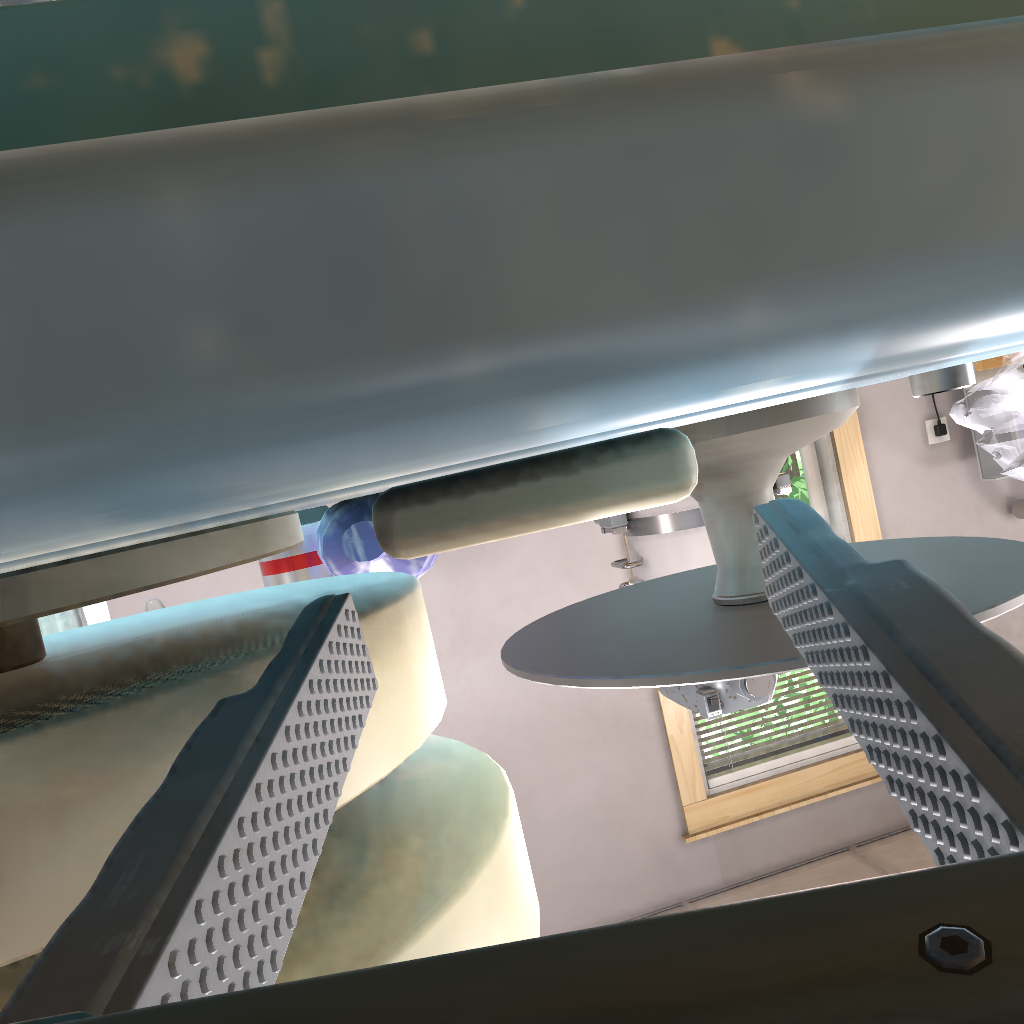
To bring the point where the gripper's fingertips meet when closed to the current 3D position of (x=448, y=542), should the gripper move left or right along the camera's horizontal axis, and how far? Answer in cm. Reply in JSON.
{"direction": "left", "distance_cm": 2.4}

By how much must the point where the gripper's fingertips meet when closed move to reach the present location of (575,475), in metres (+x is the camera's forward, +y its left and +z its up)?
(-0.016, -0.003, 0.027)

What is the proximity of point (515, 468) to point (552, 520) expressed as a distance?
1.3 centimetres

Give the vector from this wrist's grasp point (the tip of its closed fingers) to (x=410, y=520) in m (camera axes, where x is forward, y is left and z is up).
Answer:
(-0.013, 0.032, 0.017)

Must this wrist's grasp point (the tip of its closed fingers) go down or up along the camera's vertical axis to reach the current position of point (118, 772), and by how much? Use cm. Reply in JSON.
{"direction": "down", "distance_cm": 3.4}

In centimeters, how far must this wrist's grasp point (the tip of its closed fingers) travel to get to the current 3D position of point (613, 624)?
46.8

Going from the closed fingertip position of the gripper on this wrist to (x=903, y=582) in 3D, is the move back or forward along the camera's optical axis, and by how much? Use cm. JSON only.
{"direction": "back", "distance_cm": 6.2}

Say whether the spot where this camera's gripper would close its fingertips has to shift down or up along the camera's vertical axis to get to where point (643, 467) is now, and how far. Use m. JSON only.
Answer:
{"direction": "up", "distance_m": 0.028}

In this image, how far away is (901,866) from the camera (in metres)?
2.945

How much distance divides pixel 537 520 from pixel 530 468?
11mm

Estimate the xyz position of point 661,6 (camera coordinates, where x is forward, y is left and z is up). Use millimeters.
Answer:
(213, -34, 115)

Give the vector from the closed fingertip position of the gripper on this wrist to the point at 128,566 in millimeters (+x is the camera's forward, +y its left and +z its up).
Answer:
(24, 106, 6)

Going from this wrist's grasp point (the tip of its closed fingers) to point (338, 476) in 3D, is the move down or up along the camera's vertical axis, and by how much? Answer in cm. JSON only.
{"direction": "up", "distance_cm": 2.4}

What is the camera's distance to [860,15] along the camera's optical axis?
22.4 cm

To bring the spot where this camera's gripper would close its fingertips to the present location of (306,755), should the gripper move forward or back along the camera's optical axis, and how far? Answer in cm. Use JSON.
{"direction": "back", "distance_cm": 5.0}

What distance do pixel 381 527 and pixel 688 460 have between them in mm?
65

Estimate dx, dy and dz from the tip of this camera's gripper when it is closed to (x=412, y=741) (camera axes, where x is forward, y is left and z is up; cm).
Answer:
(5.3, 3.8, -4.5)

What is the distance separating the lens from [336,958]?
21.9cm

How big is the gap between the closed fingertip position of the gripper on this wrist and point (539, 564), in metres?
2.708

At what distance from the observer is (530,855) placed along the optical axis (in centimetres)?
290.7
